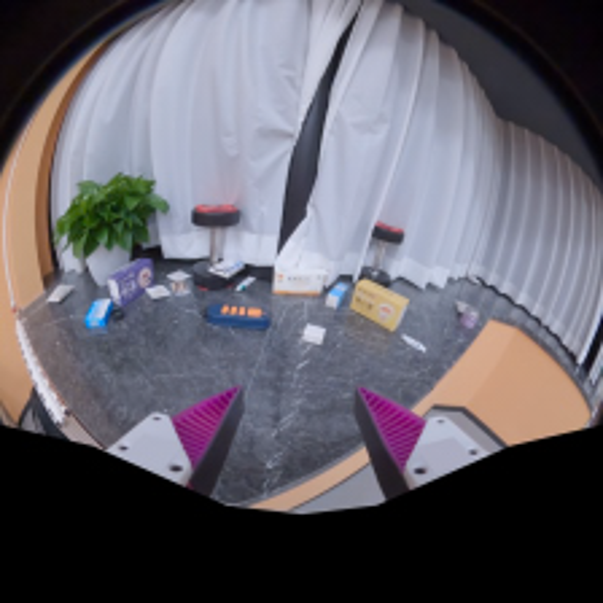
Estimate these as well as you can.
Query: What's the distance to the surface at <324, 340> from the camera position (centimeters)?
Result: 62.6 cm.
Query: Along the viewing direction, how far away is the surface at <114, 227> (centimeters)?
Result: I'd say 49.7 cm.
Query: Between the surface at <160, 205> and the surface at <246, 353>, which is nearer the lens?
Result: That's the surface at <246, 353>.
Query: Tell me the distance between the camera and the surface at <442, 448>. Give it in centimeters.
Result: 7.0 cm, roughly.
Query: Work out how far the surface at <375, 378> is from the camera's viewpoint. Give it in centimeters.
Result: The camera is 52.5 cm from the surface at <375, 378>.
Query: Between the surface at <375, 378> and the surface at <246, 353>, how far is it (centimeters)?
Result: About 31.3 cm.
